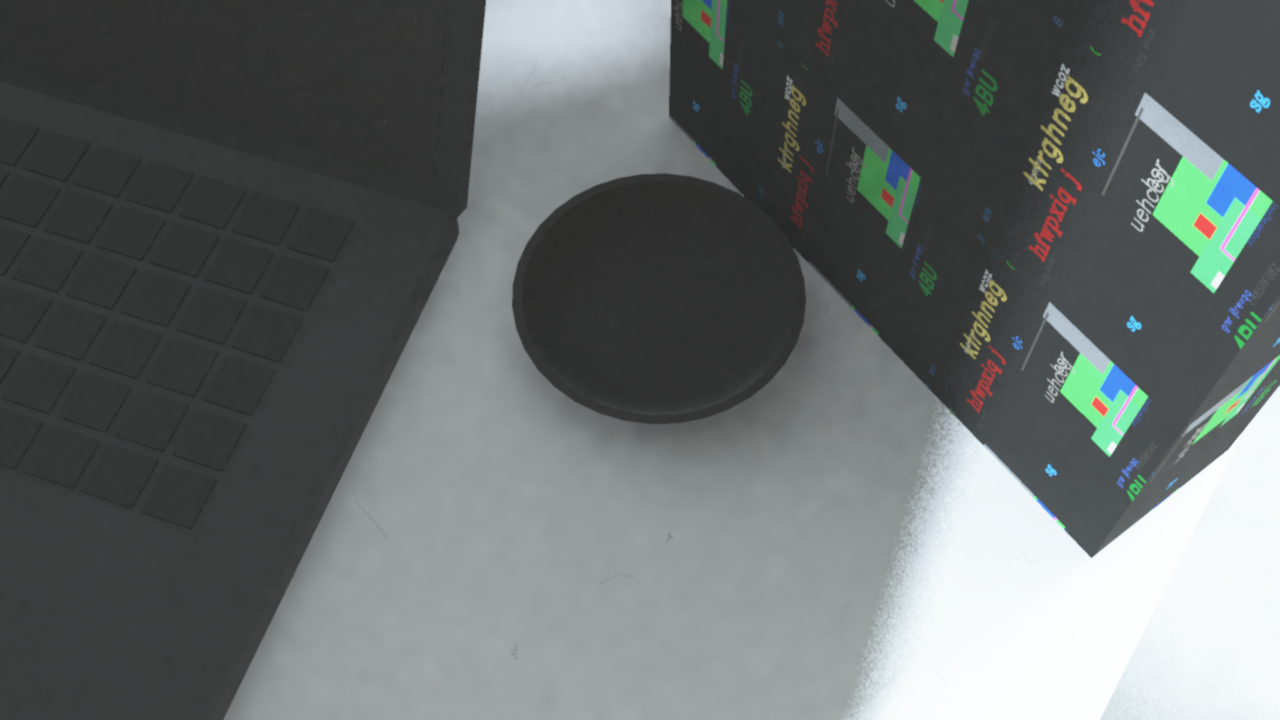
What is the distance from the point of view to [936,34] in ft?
1.139

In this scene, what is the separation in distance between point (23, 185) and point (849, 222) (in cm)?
26.4

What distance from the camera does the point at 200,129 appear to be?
48.3cm

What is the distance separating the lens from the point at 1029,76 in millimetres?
327

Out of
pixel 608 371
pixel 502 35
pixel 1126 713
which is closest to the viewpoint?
pixel 608 371

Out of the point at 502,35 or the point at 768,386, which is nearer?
the point at 768,386

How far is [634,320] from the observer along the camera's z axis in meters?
0.460

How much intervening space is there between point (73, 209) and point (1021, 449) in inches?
11.93

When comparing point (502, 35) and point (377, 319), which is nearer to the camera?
point (377, 319)

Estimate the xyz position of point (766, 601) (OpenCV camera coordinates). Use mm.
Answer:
(36, 69, 420)

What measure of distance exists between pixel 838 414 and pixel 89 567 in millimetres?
221

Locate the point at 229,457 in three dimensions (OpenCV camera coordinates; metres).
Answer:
(-0.119, 0.028, 0.429)

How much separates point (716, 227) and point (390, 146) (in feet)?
0.347

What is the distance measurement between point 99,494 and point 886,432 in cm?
23.1

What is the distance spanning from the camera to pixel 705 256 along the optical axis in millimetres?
470

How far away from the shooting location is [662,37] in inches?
20.52

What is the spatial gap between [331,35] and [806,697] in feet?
0.792

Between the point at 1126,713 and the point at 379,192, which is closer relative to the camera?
the point at 379,192

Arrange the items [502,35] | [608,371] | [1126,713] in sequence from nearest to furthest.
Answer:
[608,371] < [502,35] < [1126,713]

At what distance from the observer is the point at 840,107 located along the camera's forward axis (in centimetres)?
40.3

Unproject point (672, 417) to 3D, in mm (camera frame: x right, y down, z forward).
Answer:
(9, 17, 425)

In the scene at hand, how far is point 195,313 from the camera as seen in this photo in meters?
0.452

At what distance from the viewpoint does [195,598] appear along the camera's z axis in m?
0.408
